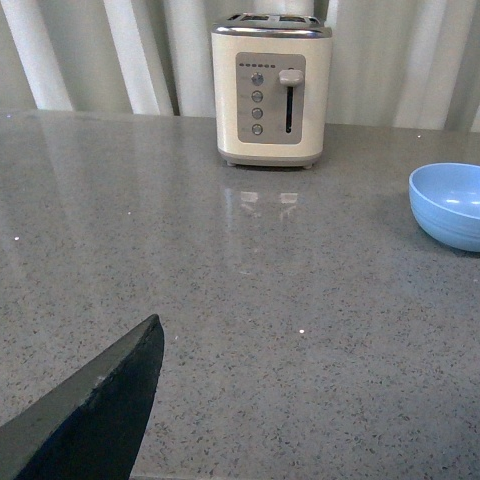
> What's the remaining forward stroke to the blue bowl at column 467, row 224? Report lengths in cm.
about 24.8 cm
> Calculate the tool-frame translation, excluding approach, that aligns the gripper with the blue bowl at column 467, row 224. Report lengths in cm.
15.5 cm right / 9.6 cm down
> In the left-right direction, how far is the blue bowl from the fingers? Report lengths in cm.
15.5 cm right
